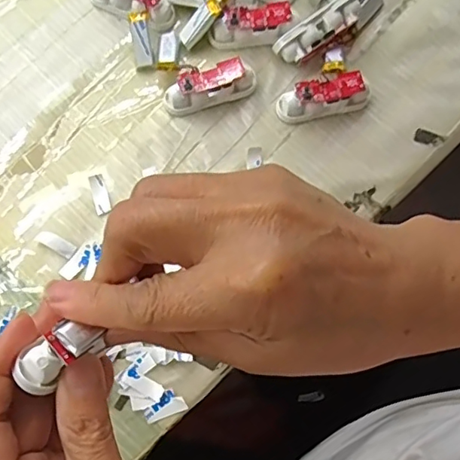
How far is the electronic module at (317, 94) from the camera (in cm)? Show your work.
Edges: (275, 107), (369, 87)
Actual span ≈ 6.4 cm
Span in the image = √((369 - 275)² + (107 - 87)²) = 96 px
Focal length ≈ 540 px
Distance from the camera = focal length × actual span / span in the image = 540 × 6.4 / 96 = 36.0 cm
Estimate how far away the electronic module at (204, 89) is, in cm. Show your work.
Edges: (164, 100), (254, 72)
Actual span ≈ 6.3 cm
Span in the image = √((254 - 164)² + (100 - 72)²) = 94 px
Distance from the camera = focal length × actual span / span in the image = 540 × 6.3 / 94 = 36.2 cm
